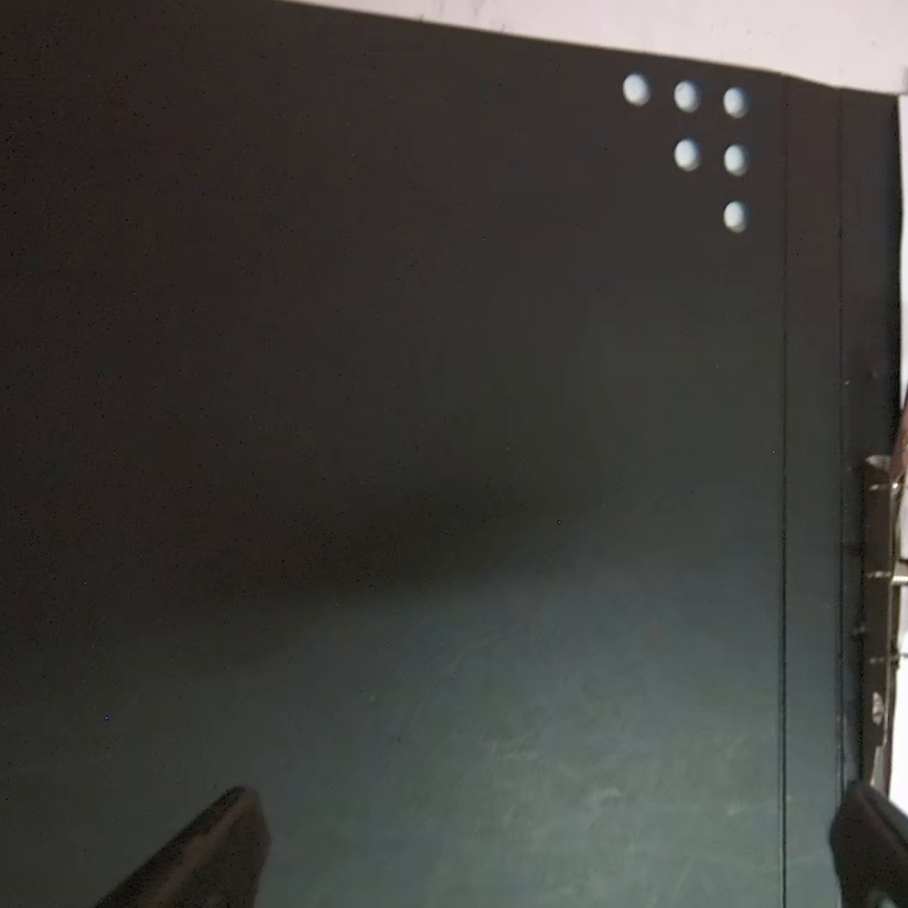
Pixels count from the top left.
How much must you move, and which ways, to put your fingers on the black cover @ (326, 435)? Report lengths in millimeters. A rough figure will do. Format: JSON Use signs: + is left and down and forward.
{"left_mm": 50, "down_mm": -38, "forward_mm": 73}
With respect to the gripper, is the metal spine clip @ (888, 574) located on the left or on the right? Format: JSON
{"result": "right"}
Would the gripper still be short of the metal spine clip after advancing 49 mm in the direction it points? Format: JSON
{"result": true}
